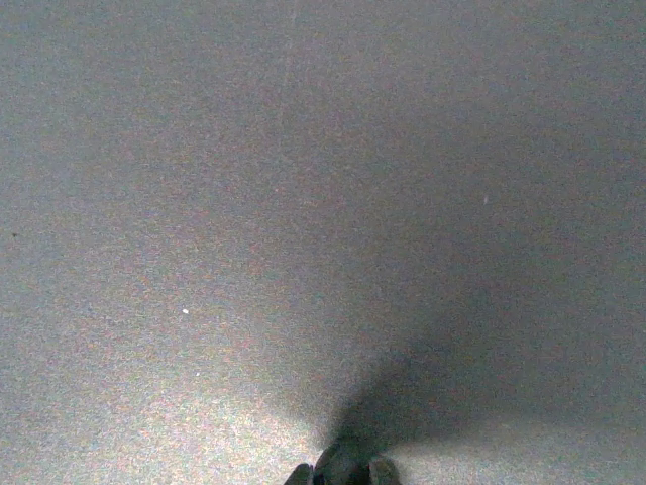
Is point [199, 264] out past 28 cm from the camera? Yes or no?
no
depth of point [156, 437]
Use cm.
12.8 cm
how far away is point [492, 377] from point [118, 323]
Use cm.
10.6 cm
